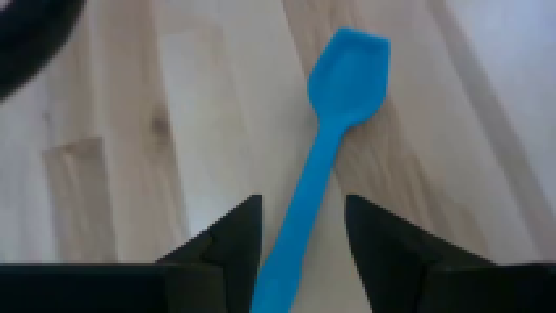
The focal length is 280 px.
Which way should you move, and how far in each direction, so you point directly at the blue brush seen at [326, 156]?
1.4 cm to the right, then 0.5 cm up

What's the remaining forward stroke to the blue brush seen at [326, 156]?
4.6 cm

